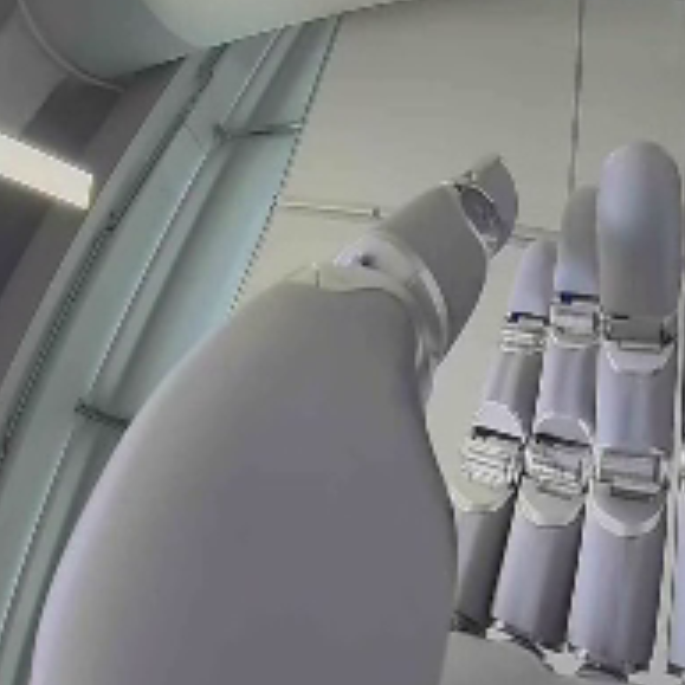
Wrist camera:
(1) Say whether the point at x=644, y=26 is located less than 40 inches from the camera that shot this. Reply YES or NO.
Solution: NO
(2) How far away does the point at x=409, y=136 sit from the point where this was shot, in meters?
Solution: About 1.424 meters from the camera.
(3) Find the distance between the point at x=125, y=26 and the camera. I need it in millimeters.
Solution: About 1540 millimeters.
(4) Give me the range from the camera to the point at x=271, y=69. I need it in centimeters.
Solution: 229.4 centimeters, roughly.
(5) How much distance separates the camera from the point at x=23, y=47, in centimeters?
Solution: Estimated at 152.2 centimeters.
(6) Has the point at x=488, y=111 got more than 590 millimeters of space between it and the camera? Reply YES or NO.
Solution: YES
